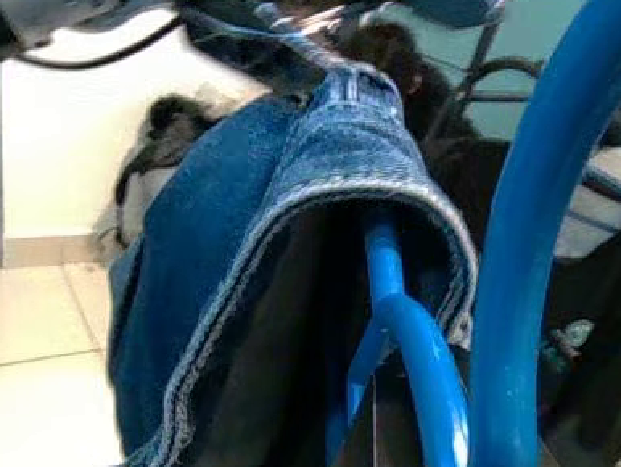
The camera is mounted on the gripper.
From the viewpoint of this photo, point (x=423, y=347) is 7.9cm away.
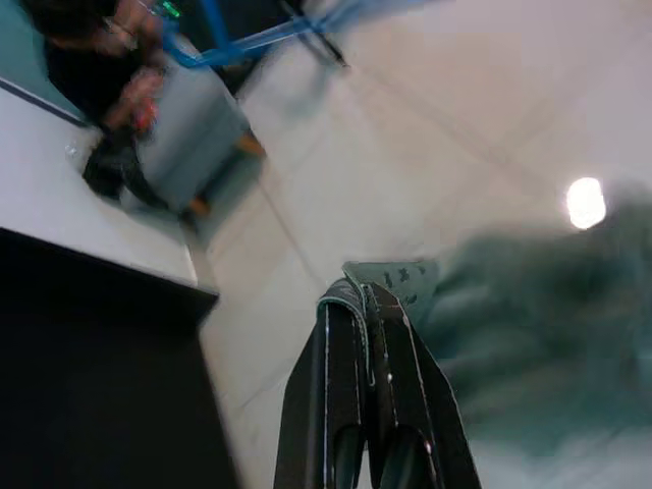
From the viewpoint of this photo, point (x=598, y=103) is 81.7cm away.
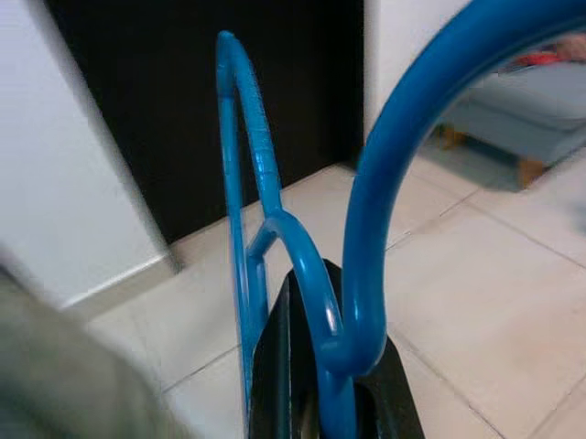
From the viewpoint of this photo, point (x=73, y=123) is 90.2cm away.
